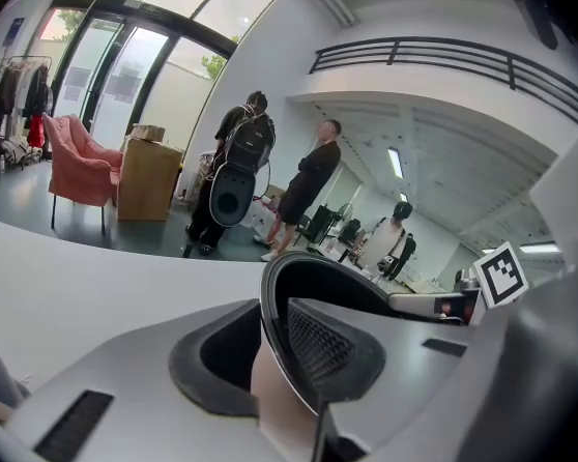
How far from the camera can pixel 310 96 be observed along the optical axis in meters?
2.008

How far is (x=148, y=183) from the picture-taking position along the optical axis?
3.561ft

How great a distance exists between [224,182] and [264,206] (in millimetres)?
1516

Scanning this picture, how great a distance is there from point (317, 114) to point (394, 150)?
5.712ft

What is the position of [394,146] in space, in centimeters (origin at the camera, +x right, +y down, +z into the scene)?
(214.1, -164.6, 261.9)

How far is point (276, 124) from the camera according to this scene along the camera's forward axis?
250.1 cm

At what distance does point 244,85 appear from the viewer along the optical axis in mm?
1828

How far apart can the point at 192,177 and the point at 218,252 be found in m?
1.342

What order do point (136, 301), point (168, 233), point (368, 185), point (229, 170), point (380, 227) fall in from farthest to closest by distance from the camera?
point (368, 185) → point (380, 227) → point (168, 233) → point (229, 170) → point (136, 301)

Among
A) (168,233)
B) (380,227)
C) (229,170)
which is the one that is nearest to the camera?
(229,170)

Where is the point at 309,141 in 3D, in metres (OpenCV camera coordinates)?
(0.475, -1.957, 3.132)

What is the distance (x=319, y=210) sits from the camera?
4228 millimetres

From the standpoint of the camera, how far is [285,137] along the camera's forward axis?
9.029ft

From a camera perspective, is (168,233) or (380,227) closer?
(168,233)

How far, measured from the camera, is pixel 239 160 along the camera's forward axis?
1.068 m

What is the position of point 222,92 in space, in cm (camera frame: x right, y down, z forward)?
(-95.5, -208.4, 172.0)

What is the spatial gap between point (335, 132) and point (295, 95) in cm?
147.7

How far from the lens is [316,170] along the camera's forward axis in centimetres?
149.4

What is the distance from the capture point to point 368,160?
13.469 feet

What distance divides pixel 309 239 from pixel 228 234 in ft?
8.920

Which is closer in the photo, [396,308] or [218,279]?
[396,308]

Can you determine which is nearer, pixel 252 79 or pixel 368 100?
pixel 368 100

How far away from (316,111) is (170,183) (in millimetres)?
3138
